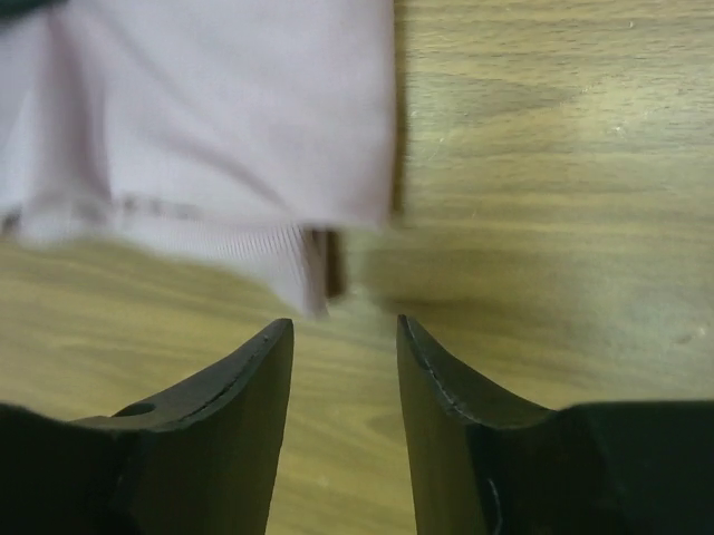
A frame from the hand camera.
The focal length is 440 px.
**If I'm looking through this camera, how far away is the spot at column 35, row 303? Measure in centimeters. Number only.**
24.3

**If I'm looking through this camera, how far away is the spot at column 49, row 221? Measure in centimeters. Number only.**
21.1

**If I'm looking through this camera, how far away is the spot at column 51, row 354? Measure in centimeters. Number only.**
25.0

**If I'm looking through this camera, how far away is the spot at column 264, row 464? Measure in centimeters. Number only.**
10.0

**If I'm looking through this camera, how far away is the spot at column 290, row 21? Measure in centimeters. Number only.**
15.7

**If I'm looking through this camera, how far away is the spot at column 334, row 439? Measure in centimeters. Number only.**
19.9

